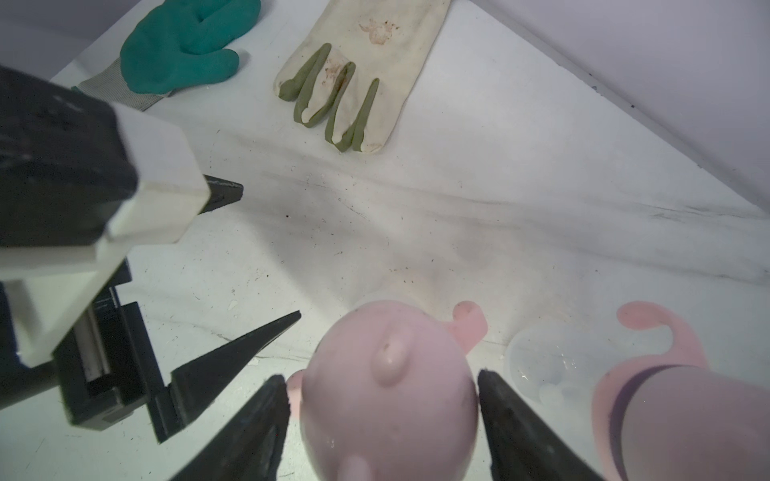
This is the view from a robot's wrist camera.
The teal glove at <172, 52> lies ahead of the gripper tips, along the gripper axis, by 287 mm.
The stained cream glove at <349, 75> sits 296 mm from the camera.
The lateral shift required before the jaws line up with the teal glove at <172, 52> is 234 mm left.
In the tool frame, the teal glove at <172, 52>'s up/down displacement from the approach line is 123 mm up.
In the wrist camera image, the vertical offset of the stained cream glove at <349, 75> from the gripper's pointing line is 101 mm up.
